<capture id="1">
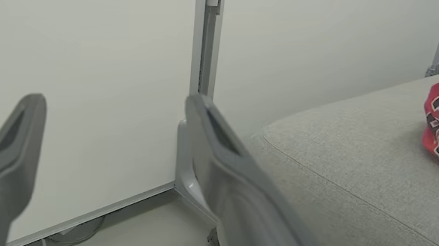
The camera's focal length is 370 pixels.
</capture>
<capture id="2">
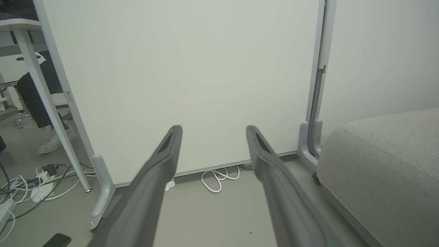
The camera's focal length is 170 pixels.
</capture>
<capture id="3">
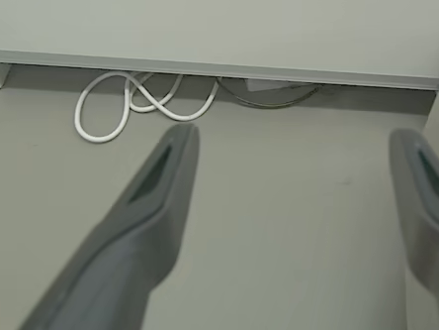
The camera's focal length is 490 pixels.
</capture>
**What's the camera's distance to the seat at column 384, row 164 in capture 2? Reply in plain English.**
The range from the camera to the seat at column 384, row 164 in capture 2 is 0.402 meters.

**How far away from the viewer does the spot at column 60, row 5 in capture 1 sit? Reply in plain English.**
From the lens, the spot at column 60, row 5 in capture 1 is about 0.545 meters away.

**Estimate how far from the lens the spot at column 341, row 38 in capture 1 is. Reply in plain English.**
The camera sees the spot at column 341, row 38 in capture 1 at a depth of 1.113 meters.

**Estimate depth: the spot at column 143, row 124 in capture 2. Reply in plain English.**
The spot at column 143, row 124 in capture 2 appears at a camera distance of 0.682 meters.

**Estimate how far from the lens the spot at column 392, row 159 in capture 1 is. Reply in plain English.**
The distance from the camera to the spot at column 392, row 159 in capture 1 is 0.534 meters.

